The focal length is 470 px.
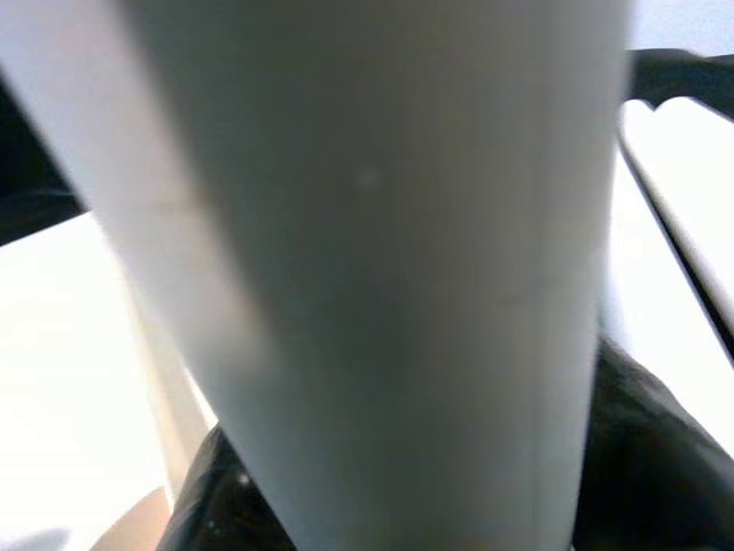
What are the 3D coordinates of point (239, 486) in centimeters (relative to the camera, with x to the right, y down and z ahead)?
(-1.7, 2.9, 6.2)

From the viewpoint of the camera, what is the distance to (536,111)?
0.057 m

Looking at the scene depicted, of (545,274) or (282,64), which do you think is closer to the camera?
(282,64)

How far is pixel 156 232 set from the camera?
5.5 cm

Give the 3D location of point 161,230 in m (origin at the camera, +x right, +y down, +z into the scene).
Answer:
(-0.024, -0.005, 0.054)

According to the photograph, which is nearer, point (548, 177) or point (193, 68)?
point (193, 68)

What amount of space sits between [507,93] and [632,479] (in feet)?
0.169

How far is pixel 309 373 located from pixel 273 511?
0.081 ft

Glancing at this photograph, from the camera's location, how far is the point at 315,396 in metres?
0.052

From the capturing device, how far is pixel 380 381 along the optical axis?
0.049 metres

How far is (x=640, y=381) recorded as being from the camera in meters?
0.065

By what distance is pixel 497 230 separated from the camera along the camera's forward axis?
0.050 metres

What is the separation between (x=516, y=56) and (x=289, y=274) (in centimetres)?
3.4

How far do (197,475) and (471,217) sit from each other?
0.052 meters

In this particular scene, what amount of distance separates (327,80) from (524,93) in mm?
25

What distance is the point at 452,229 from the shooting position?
0.153 feet

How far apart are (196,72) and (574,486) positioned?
6.6cm

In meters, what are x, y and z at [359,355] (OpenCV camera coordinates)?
(-0.001, 0.009, 0.048)

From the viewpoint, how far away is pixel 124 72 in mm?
46

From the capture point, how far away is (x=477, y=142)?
0.153 feet
